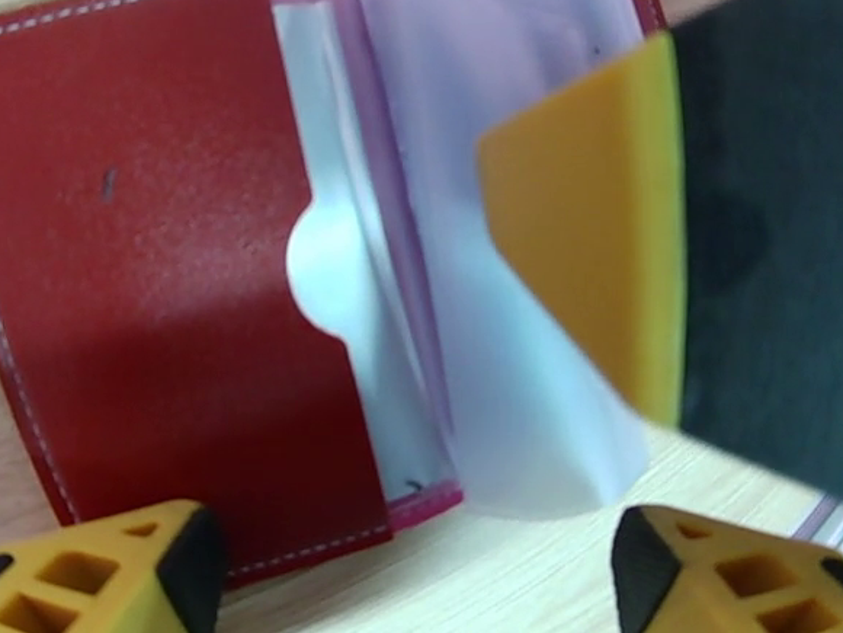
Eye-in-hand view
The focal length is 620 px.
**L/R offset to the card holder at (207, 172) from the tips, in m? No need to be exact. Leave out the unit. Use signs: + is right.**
-0.03

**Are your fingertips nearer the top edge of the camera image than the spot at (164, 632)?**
yes

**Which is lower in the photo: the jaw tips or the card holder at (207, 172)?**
the jaw tips

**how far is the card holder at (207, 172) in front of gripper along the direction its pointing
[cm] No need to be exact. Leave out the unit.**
3

